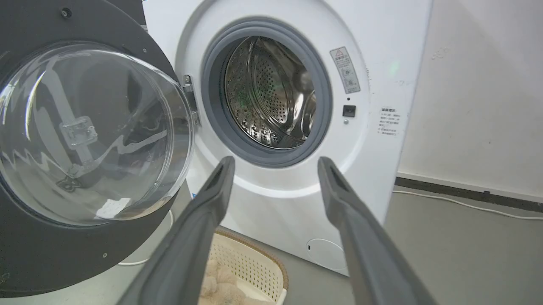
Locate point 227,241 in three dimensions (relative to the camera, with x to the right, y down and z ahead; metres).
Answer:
(-0.119, 0.248, 0.563)

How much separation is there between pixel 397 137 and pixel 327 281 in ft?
1.498

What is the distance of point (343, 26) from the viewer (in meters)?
0.330

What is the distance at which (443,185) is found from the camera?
83.0 cm

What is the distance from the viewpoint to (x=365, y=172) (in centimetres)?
40.3

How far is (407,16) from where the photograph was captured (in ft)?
0.919

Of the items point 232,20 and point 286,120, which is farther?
point 286,120

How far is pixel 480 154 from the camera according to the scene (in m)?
0.729

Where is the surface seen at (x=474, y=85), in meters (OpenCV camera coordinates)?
(0.670, -0.212, 0.662)

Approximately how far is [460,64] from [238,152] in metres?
0.767

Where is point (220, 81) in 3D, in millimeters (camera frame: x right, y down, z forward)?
(-137, -186, 565)

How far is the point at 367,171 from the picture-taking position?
0.401 metres

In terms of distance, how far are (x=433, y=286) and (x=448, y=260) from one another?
0.402 feet

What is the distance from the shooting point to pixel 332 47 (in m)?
0.357

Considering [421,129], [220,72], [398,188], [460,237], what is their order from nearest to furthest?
[220,72] → [460,237] → [421,129] → [398,188]

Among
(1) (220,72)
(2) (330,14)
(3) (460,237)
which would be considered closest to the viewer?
(2) (330,14)

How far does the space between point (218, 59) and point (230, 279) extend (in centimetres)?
55.4

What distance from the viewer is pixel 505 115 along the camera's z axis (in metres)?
0.653

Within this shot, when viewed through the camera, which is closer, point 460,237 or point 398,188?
point 460,237

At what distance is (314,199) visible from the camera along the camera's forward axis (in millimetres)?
490

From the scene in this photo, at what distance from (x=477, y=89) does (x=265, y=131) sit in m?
0.733

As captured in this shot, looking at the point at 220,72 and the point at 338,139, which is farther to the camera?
the point at 220,72

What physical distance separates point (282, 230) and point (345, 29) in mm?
509
